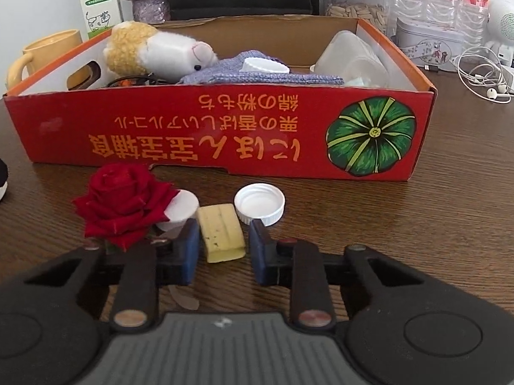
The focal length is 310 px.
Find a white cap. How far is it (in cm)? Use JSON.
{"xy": [260, 204], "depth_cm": 18.2}
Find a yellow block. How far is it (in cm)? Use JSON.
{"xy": [221, 227], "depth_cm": 15.2}
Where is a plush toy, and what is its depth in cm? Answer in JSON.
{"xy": [156, 52], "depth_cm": 28.9}
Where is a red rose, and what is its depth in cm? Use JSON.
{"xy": [124, 206], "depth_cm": 16.3}
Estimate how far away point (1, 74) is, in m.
1.074
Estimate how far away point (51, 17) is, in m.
0.793
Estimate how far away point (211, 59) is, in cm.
29.8
